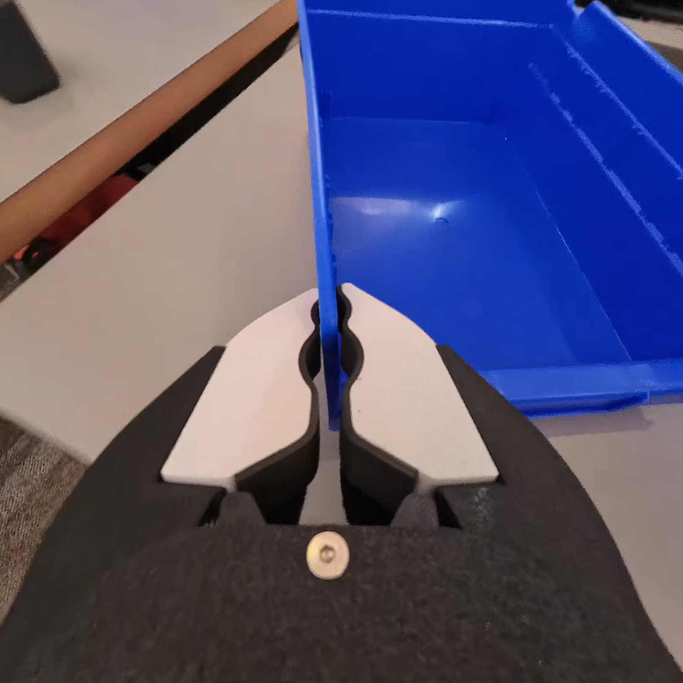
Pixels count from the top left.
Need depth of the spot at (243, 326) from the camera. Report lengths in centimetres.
Around 21.0 centimetres

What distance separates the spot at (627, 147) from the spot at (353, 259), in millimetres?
Around 184 millimetres

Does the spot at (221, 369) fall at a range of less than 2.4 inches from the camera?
No

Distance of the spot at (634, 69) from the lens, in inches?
Around 8.1 inches

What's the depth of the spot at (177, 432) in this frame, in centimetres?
Around 7.2 centimetres

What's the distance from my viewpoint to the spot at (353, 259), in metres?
Around 0.237 metres

